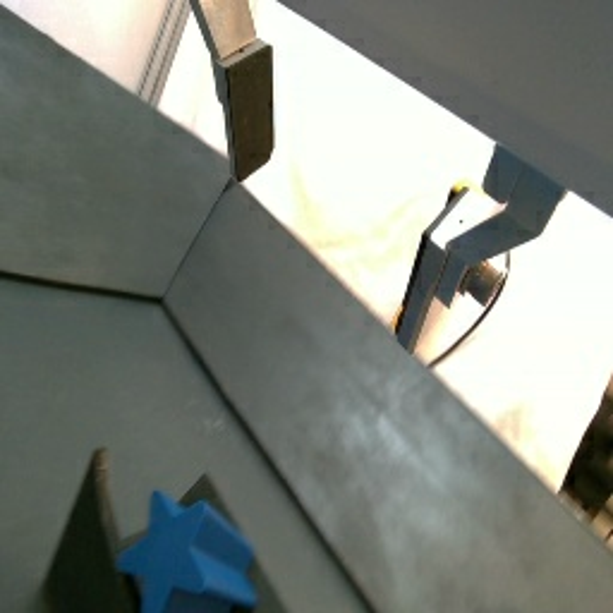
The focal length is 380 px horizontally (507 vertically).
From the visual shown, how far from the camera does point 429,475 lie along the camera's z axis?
0.392 m

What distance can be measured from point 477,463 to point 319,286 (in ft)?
0.825

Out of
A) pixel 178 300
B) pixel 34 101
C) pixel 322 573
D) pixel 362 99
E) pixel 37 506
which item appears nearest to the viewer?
pixel 37 506

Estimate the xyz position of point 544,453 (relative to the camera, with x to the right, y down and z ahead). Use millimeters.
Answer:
(267, 118, 404)

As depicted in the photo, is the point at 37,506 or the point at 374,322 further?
the point at 374,322

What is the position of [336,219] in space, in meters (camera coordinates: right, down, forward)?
(0.063, -0.115, 0.639)

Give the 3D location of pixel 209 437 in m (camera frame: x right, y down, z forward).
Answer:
(-0.092, 0.098, 0.383)

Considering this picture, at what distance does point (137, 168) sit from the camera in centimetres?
49.0

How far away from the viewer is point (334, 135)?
2.160ft

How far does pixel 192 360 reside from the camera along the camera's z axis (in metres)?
0.467

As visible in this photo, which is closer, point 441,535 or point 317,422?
point 441,535

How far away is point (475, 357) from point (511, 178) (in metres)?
0.449

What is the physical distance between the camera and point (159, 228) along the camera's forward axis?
1.687ft

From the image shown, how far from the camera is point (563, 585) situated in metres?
0.344

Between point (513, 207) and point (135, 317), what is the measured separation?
0.447m

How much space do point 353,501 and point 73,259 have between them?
14.21 inches

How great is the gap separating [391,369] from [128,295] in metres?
0.338

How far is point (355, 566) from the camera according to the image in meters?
0.350

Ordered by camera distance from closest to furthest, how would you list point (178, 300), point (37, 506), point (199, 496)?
point (37, 506), point (199, 496), point (178, 300)

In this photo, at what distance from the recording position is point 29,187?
0.381 meters

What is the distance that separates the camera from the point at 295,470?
0.395m

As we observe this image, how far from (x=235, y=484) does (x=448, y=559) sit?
209 millimetres
